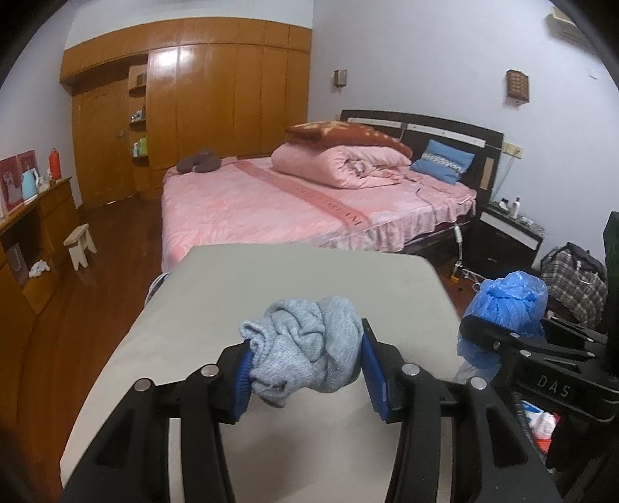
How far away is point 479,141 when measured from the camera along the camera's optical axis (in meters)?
1.29

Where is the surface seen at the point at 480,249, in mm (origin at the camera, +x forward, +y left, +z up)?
(1302, -1159, 96)

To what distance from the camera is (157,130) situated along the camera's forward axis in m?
2.11

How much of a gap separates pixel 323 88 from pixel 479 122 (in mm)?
2192

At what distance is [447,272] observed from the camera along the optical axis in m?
1.36

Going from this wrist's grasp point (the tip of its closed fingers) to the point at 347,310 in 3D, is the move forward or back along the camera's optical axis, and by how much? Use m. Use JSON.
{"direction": "back", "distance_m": 0.024}

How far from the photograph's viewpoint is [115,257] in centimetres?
139.7

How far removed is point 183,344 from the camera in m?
0.29

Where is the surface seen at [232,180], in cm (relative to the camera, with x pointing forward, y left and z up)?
(125.1, 44.1, 47.3)

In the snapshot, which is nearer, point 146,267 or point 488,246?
point 488,246

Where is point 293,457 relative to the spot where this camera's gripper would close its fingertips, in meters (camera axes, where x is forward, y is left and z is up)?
(0.050, 0.016, -0.163)

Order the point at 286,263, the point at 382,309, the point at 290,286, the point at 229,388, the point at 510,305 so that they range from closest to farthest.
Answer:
the point at 229,388 < the point at 510,305 < the point at 382,309 < the point at 290,286 < the point at 286,263

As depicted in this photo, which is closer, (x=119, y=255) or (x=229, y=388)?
(x=229, y=388)

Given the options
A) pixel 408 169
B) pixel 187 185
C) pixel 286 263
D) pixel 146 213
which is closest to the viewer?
pixel 286 263

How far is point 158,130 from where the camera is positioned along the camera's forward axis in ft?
6.93

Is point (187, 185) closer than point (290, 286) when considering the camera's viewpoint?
No

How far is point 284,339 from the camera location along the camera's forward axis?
0.334 ft

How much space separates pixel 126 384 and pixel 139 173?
322.8cm

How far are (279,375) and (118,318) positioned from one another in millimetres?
1352

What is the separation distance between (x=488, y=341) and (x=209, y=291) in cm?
40.5

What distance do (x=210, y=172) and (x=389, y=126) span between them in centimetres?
172.8

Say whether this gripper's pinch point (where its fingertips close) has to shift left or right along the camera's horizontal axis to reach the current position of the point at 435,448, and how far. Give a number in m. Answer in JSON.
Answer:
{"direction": "right", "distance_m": 0.033}

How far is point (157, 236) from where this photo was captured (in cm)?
170.7

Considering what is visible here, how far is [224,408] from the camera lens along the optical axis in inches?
2.37

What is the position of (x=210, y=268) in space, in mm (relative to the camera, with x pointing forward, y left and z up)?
(450, 199, -11)

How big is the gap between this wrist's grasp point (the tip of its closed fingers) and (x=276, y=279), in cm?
31.0

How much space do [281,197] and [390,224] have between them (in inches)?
18.92
